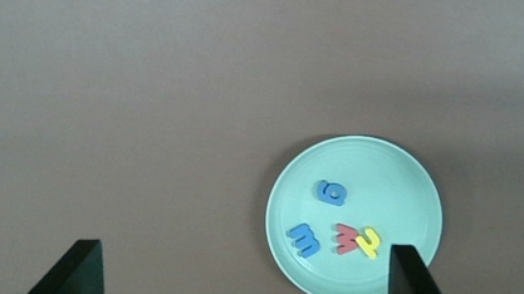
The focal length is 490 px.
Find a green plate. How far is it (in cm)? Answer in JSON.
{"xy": [381, 174], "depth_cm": 56.9}
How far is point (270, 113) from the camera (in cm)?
56.8
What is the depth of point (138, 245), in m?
0.582
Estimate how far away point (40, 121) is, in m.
0.570
